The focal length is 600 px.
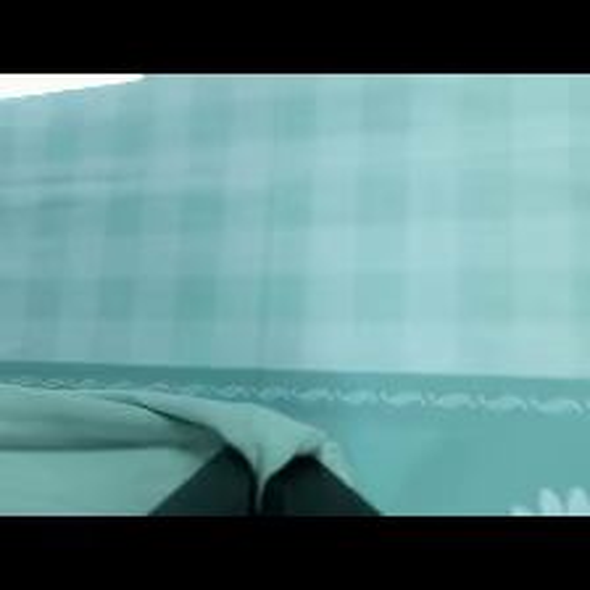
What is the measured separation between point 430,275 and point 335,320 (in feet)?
0.271

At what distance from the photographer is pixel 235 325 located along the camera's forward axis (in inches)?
20.35

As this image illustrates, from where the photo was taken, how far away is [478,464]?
0.440 meters

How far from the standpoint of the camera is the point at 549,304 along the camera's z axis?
448 mm

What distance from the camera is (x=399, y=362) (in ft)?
1.550

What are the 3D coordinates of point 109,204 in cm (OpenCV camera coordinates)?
(-14.1, -11.9, 58.0)

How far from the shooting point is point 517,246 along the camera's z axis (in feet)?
1.521

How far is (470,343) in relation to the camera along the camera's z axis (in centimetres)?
45.9

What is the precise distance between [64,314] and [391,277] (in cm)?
30.4

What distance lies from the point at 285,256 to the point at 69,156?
0.254 meters

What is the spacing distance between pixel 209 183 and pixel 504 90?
258 mm

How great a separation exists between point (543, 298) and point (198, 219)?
294 millimetres

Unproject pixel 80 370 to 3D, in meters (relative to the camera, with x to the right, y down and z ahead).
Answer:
(-0.162, 0.039, 0.556)

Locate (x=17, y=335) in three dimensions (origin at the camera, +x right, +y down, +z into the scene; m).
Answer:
(-0.230, 0.008, 0.583)

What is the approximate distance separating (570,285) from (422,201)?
5.07 inches

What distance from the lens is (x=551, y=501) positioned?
1.389 ft

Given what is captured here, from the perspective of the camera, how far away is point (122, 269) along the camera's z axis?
562mm

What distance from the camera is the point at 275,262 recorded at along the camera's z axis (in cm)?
52.0
